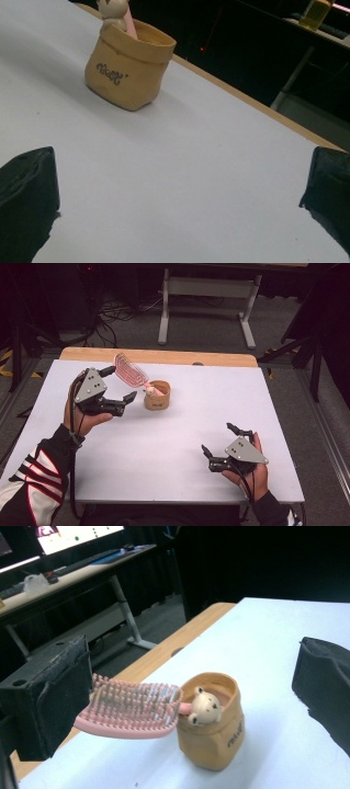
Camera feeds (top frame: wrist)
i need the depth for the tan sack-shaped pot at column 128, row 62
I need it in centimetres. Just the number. 27.2
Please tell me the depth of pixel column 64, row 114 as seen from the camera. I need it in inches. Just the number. 10.0
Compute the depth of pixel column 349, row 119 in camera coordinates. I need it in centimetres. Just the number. 154.4
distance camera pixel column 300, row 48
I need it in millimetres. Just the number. 1533
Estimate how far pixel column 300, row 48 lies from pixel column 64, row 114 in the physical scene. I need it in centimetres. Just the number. 155.1
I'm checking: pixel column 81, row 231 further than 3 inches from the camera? yes
